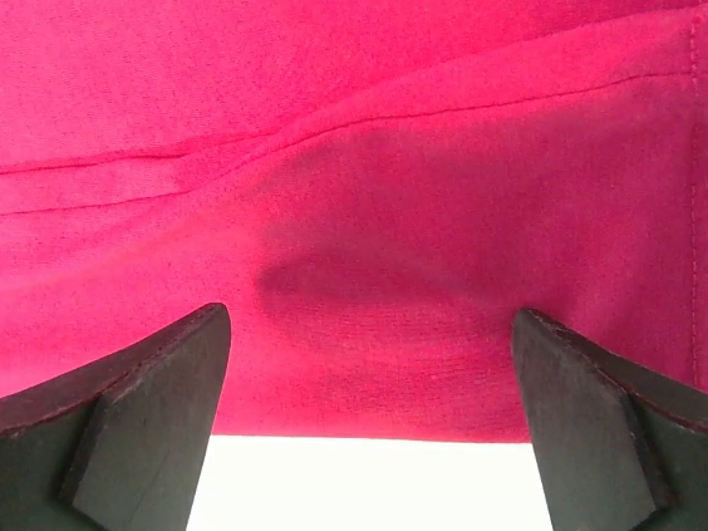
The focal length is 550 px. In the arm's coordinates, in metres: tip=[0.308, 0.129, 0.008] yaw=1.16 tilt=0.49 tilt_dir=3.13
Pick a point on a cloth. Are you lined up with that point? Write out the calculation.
Cloth: pixel (383, 146)
Where the gripper would land: (371, 315)
Error right in the picture ≈ 0.004 m
Error up in the picture ≈ 0.048 m
Picture right, in the arm's axes = (cos(yaw), sin(yaw)) = (cos(1.16), sin(1.16)) = (0.399, 0.917)
Picture up, in the arm's axes = (-sin(yaw), cos(yaw)) = (-0.917, 0.399)
Move = error right × picture right + error up × picture up = 0.004 × (0.399, 0.917) + 0.048 × (-0.917, 0.399) = (-0.042, 0.023) m
Target = tip + move = (0.308, 0.129) + (-0.042, 0.023) = (0.266, 0.152) m
Length of the move = √((-0.042)² + 0.023²) = 0.048 m
Lined up (within 0.02 m)? 0.048 ≥ 0.02, so no
